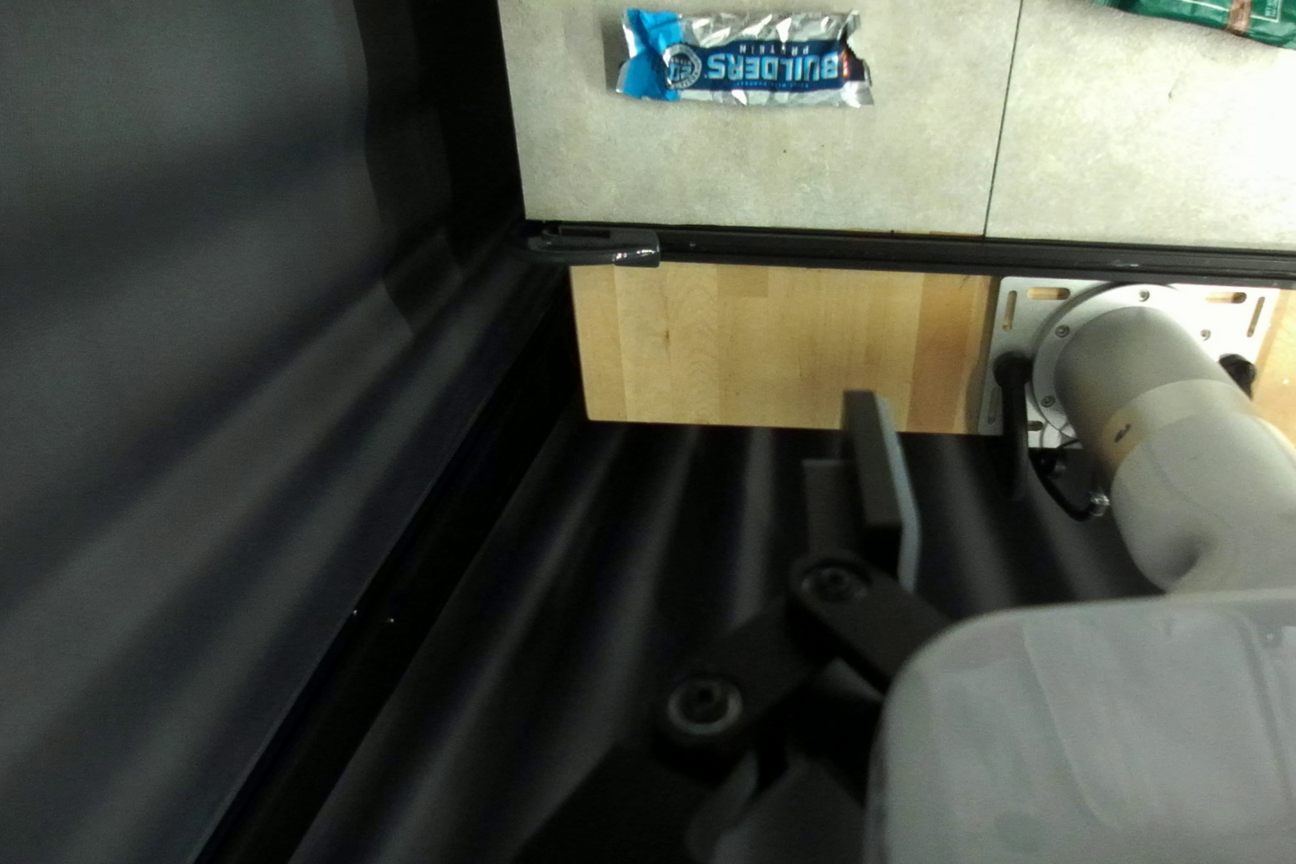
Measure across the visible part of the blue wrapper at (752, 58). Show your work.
Physical span ≈ 13.4 cm
Opposite edges: (629, 56), (860, 60)
Span in pixels = √((860 − 629)² + (60 − 56)²) = 231 px
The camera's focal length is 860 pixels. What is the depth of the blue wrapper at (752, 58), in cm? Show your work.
Distance = focal length × physical span / span in pixels = 860 × 13.4 / 231 = 49.9 cm
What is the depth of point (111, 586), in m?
0.473
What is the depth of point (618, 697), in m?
0.703
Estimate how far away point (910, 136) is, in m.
0.531
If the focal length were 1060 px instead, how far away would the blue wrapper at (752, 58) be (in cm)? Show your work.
Distance = focal length × physical span / span in pixels = 1060 × 13.4 / 231 = 61.5 cm
